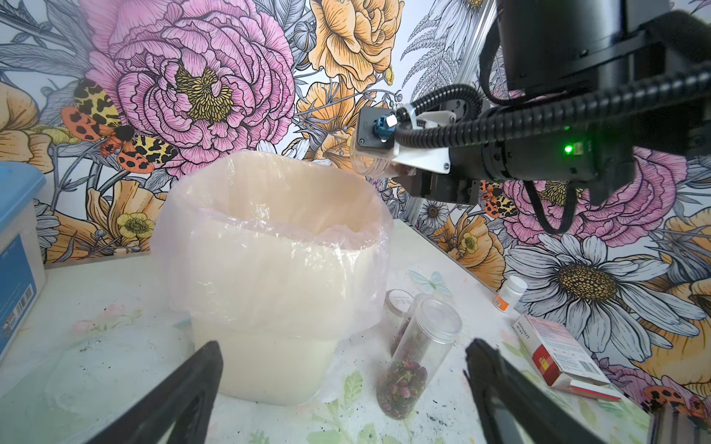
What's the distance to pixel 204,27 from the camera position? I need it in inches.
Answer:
Roughly 16.6 in from the viewpoint.
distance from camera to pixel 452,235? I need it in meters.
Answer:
Approximately 0.886 m.
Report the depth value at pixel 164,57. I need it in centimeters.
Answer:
It's roughly 41.2 cm from the lens.
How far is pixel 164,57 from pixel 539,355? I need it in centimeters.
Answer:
Just about 87.2 cm.
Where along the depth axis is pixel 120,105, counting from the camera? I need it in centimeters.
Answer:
About 41.1 cm.
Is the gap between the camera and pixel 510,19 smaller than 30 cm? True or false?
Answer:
True
